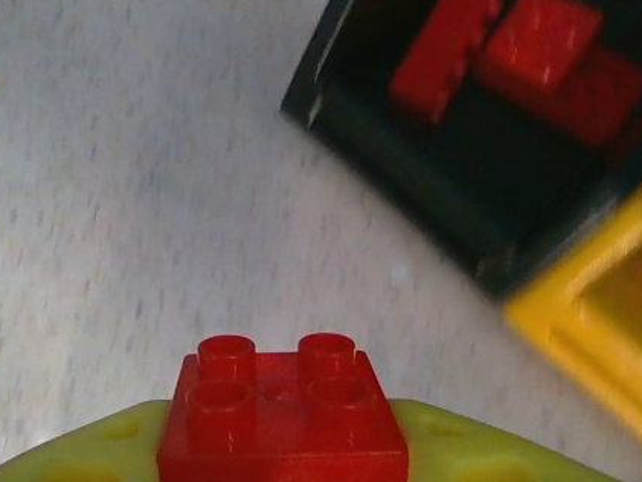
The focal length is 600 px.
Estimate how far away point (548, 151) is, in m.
0.263
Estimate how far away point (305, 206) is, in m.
0.273
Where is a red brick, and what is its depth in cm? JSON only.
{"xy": [282, 444], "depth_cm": 7.1}
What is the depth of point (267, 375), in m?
0.089
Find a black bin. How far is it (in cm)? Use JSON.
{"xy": [397, 170], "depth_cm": 23.4}
